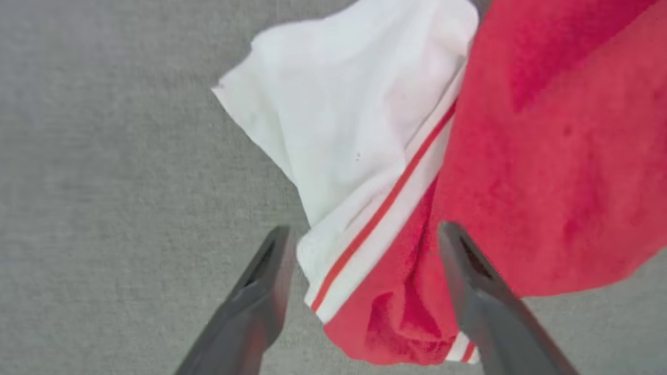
Q: How far does the point at 448,186 lie from the point of view of this shot in inches?
A: 6 inches
Q: Estimate the camera's range to the point at 278,289. (Unit: inches)
A: 3 inches
Q: Say whether the point at 576,325 is located less than 4 inches from the camera that shot this. Return a boolean.
A: false
